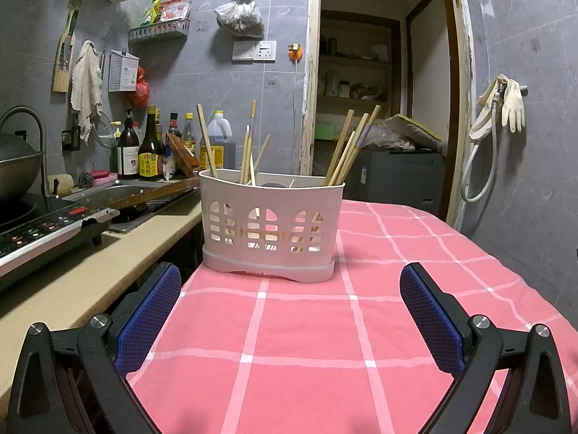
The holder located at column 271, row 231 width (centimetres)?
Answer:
17.5 cm
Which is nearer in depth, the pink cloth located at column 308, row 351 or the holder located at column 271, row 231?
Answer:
the pink cloth
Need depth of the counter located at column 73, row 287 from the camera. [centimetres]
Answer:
22.2 cm
